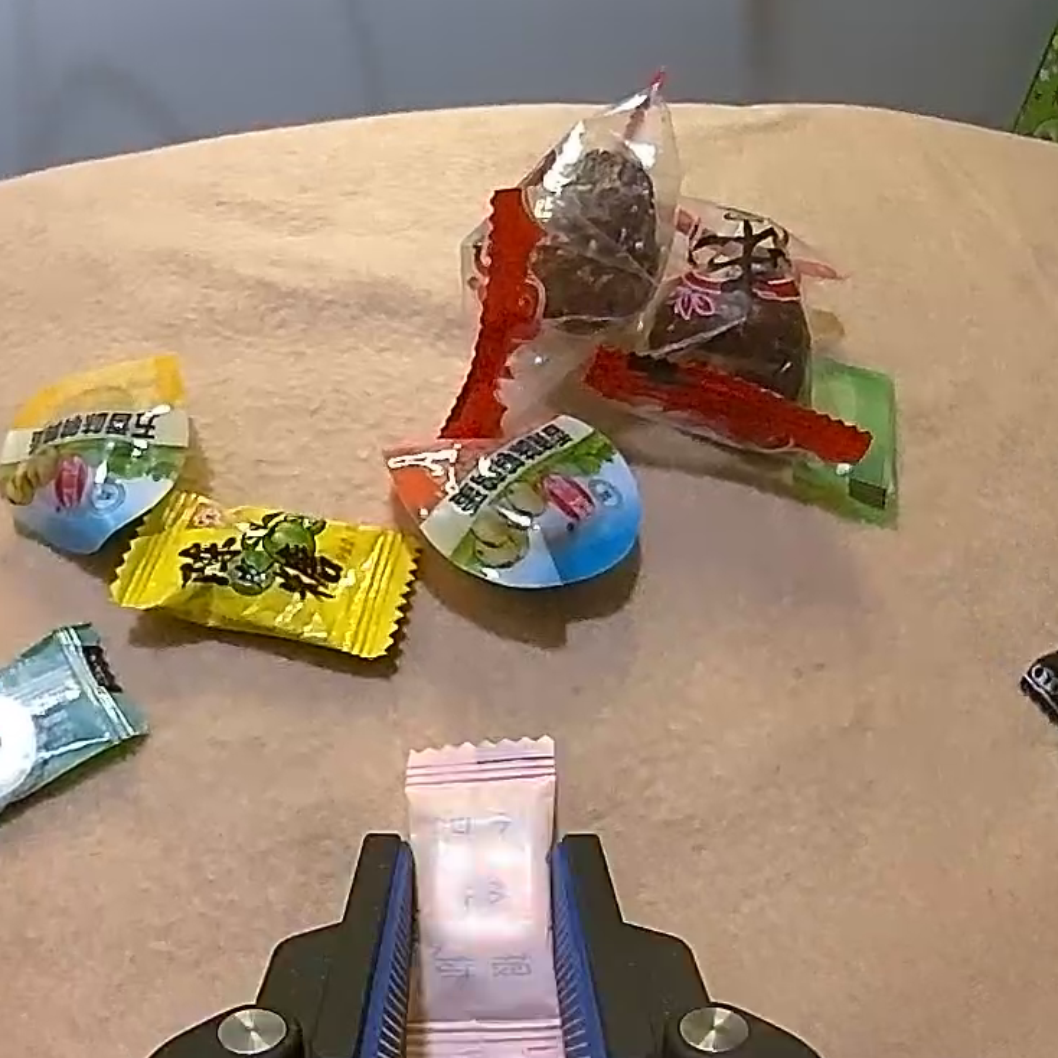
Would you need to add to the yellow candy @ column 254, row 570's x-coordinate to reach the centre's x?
yes

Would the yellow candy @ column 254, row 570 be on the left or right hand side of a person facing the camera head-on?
right

